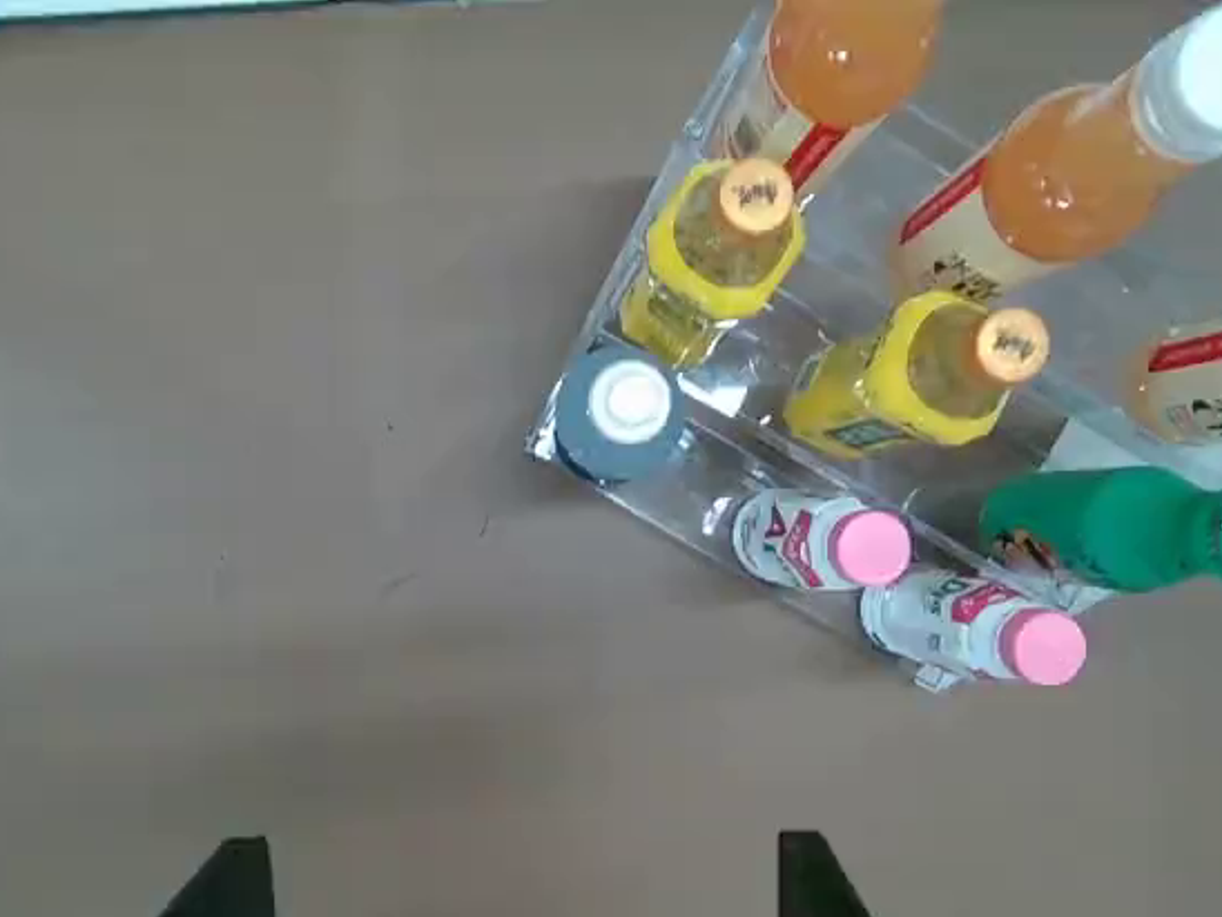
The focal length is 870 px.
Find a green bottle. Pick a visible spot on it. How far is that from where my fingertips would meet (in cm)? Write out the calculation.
Where the fingertips would meet: at (533, 839), depth ≈ 15.6 cm
Green bottle: at (1113, 529), depth ≈ 42.7 cm
Forward = object depth - fingertip depth = 42.7 - 15.6 = 27.1 cm
Right of the fingertips ≈ 27.4 cm
Down from the fingertips ≈ -5.8 cm
Total distance = √(forward² + right² + down²) = √(27.1² + 27.4² + (-5.8)²) = 39.0 cm
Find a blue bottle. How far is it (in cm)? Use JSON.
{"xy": [618, 409], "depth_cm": 41.0}
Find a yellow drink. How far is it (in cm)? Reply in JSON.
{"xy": [723, 255], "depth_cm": 34.7}
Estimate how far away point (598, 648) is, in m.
0.64
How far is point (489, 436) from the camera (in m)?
0.63
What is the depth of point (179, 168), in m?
0.61
